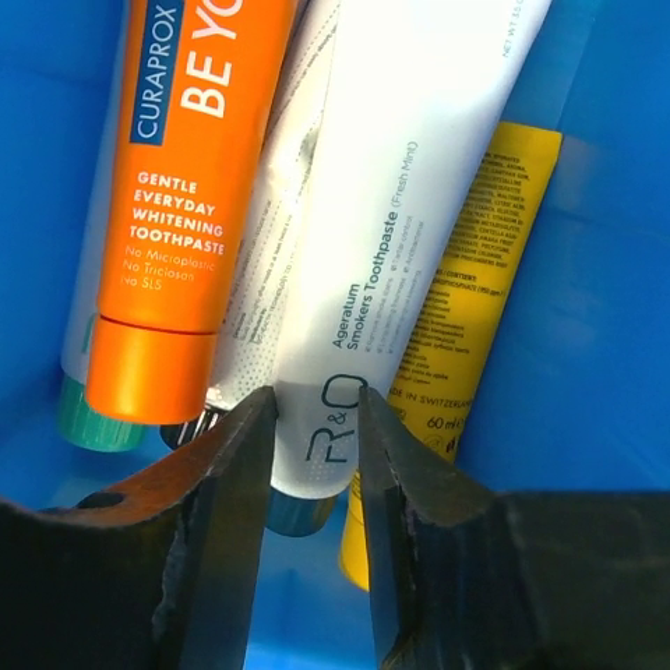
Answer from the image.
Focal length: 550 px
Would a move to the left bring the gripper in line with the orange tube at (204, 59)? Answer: yes
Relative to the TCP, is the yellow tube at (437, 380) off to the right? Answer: yes
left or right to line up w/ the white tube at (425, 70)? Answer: Right, that's it.
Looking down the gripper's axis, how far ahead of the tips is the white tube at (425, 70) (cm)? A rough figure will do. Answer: The white tube at (425, 70): 3 centimetres.
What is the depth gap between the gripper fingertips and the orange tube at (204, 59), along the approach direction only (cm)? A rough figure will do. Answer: 4 centimetres forward.
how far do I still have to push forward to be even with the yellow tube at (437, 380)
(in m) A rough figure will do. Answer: Something like 0.01 metres.
